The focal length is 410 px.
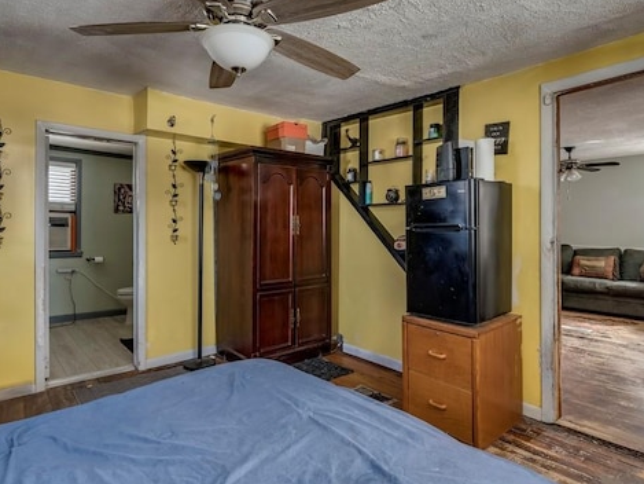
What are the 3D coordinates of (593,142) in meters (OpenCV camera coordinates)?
(3.60, -1.33, 5.48)

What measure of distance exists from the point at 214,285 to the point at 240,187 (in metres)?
1.03

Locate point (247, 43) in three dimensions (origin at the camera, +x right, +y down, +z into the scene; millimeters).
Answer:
(-290, -773, 1576)

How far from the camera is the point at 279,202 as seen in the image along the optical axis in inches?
147

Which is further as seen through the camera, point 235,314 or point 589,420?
point 235,314

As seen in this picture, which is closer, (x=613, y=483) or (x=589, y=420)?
(x=613, y=483)

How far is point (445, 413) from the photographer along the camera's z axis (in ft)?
8.49

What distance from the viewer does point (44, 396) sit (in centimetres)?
314

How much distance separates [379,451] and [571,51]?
2695mm

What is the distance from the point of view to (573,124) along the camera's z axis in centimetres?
451

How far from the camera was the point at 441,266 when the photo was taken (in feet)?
8.72

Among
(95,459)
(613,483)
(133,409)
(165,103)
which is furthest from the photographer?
(165,103)

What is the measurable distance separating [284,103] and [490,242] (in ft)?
7.33

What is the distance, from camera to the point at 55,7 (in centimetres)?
205

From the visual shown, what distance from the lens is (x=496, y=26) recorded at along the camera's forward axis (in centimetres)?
227

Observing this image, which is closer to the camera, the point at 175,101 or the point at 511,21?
the point at 511,21

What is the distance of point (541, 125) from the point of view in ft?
9.25

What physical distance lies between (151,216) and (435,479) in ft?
10.7

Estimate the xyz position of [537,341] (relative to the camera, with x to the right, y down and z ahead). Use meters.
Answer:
(1.49, 0.69, 2.90)

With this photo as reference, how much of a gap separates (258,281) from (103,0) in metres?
2.30

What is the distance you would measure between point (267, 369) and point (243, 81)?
7.43 feet

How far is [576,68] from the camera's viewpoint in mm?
2651

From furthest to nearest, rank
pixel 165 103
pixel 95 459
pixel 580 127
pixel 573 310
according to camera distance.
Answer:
pixel 573 310 → pixel 580 127 → pixel 165 103 → pixel 95 459
